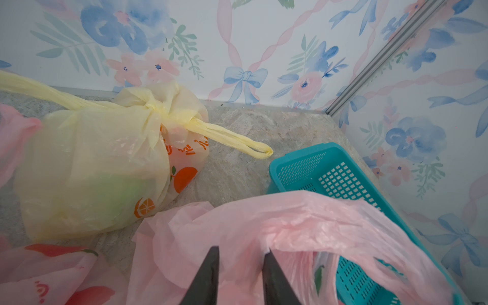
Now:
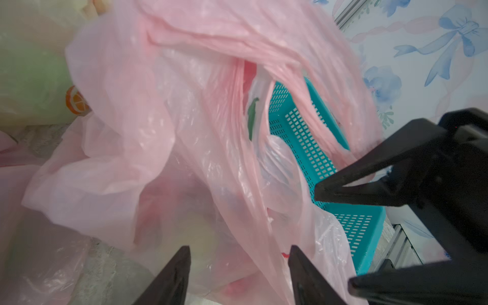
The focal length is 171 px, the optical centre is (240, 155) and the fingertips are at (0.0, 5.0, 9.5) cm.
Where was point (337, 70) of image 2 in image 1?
[397, 254]
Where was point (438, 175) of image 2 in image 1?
out of view
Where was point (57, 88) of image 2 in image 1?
[130, 202]
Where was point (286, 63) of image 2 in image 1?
[358, 254]
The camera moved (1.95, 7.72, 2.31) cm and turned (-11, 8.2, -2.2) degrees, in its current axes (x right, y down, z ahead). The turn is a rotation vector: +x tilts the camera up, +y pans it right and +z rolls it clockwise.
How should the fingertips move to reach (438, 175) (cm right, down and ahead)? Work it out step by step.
In image 1: out of view, so can't triangulate
Depth by eye ≈ 11.5 cm
Right of the camera = (x − centre x) × depth ÷ focal length = (438 − 240) × 11.5 ÷ 171 = 13.3 cm
Down from the camera = (y − centre y) × depth ÷ focal length = (175 − 155) × 11.5 ÷ 171 = 1.3 cm
Offset = (right, down, depth) − fingertips = (13.3, 1.3, 11.5) − (0.0, 5.0, 9.5) = (13.3, -3.7, 2.0) cm
Is that point where the fingertips would close? no
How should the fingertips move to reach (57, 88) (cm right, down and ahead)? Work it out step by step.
In image 1: (130, 202)
Lens distortion: small, but non-square pixels can throw off triangulation
Depth by eye ≈ 17.9 cm
Right of the camera ≈ -19.2 cm
Down from the camera ≈ -6.6 cm
Offset = (right, down, depth) − fingertips = (-19.2, -6.6, 17.9) − (0.0, 5.0, 9.5) = (-19.2, -11.6, 8.4) cm
Is that point where the fingertips would close? no
